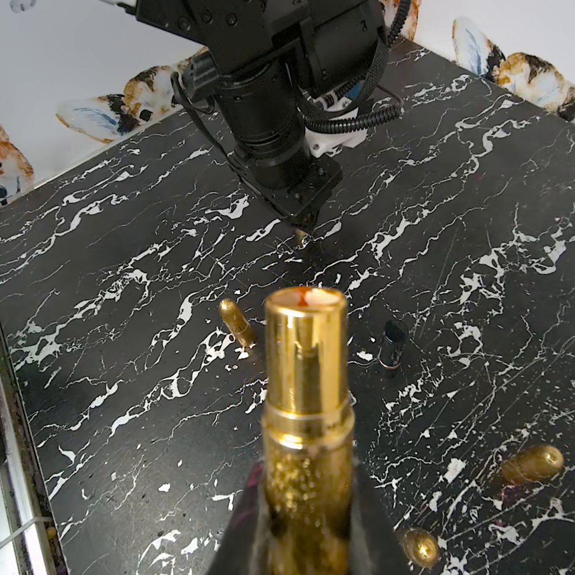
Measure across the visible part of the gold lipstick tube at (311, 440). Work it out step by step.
Real size ≈ 1.8 cm
Edges: (263, 440), (352, 440)
Size in the image = 352 − 263 = 89 px
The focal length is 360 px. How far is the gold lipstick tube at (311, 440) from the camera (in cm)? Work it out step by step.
Depth = focal length × real size / size in the image = 360 × 1.8 / 89 = 7.3 cm
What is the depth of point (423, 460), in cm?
30.1
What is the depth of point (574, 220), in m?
0.40
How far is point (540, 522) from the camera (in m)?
0.27
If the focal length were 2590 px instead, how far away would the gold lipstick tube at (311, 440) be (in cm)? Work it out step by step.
Depth = focal length × real size / size in the image = 2590 × 1.8 / 89 = 52.4 cm
